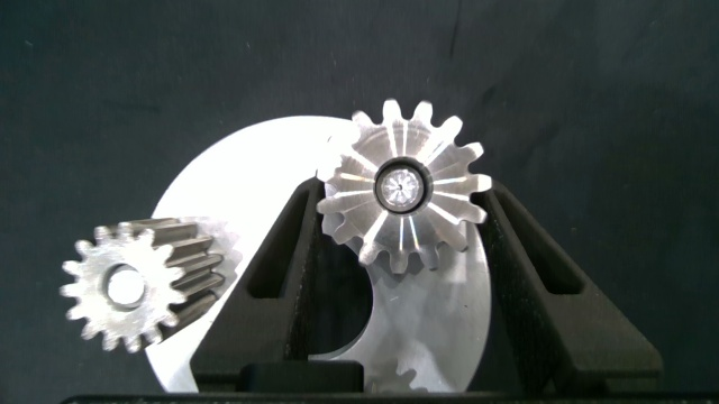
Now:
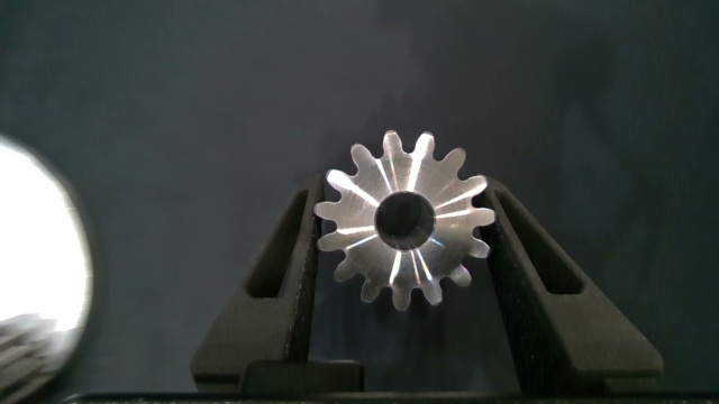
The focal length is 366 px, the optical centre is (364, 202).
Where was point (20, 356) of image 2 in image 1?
out of view
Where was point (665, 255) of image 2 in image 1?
out of view
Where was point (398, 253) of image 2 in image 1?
moved
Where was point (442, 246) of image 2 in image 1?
moved
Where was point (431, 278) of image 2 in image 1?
moved
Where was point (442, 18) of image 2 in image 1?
out of view
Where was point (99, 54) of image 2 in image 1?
[575, 114]
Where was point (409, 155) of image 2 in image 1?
moved
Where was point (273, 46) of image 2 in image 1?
out of view
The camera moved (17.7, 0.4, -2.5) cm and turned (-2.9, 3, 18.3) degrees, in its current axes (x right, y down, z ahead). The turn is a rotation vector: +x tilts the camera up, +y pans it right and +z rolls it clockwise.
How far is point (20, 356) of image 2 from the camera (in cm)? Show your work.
In image 1: out of view, so can't triangulate
Depth by eye ≈ 15.8 cm
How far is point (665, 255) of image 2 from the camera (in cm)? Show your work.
In image 1: out of view, so can't triangulate
Depth by eye ≈ 16.8 cm
